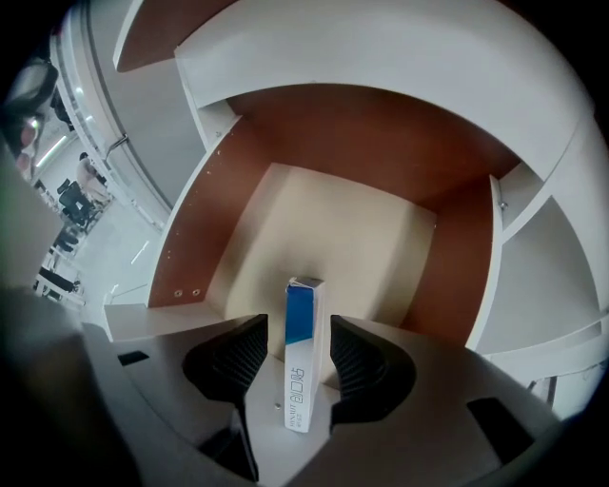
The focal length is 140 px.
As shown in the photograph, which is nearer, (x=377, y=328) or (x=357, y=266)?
(x=377, y=328)

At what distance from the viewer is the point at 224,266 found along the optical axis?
19.9cm

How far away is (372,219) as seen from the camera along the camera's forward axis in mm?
163

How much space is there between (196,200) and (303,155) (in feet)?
0.446

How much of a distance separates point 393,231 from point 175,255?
0.848 ft

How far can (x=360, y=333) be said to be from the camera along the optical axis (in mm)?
64

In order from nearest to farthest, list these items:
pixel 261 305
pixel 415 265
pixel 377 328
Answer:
pixel 377 328 < pixel 415 265 < pixel 261 305

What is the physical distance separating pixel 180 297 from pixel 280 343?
0.152 m

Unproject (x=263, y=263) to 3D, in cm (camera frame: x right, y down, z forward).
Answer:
(-5.3, 2.6, 18.5)

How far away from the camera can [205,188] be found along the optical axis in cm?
13.5

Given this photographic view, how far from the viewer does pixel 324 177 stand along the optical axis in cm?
18.1

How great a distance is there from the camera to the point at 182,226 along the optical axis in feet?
0.424

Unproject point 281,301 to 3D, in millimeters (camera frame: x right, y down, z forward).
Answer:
(-28, 72, 174)

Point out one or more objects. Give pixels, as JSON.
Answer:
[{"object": "slim blue-and-white box", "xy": [303, 352]}]

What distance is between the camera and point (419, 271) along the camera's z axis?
0.143 meters

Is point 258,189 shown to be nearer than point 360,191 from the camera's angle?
No

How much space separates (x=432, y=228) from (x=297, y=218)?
6.86 inches

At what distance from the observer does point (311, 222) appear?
7.01 inches
